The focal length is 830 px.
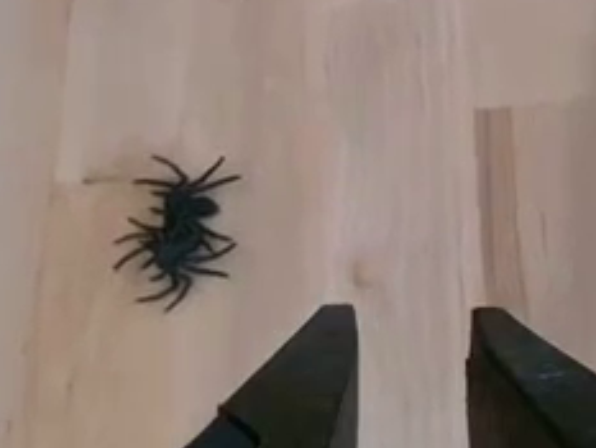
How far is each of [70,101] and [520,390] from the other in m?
0.219

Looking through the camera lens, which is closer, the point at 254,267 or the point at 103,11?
the point at 254,267

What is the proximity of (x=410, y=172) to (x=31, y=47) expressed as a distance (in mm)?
136

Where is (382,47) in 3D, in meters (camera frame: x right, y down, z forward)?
(0.026, -0.053, 0.248)

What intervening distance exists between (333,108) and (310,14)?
0.034 meters

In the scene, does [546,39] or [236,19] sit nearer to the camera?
[546,39]

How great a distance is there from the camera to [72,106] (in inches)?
10.63

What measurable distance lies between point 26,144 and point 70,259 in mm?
43

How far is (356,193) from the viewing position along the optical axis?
23.7 centimetres

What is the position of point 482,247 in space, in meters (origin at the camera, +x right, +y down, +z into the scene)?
(0.050, 0.006, 0.224)

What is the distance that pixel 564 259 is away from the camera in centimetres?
21.7

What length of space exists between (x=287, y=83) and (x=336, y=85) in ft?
0.050

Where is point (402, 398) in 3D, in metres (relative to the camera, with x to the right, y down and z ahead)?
(0.028, 0.045, 0.218)

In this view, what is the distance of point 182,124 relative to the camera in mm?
258

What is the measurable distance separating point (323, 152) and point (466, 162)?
4.2 centimetres

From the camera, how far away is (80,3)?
0.281 meters

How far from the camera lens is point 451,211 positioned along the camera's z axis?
229 millimetres

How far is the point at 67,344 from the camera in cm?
24.7

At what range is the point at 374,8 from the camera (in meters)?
0.252

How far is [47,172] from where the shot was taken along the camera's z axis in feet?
0.870
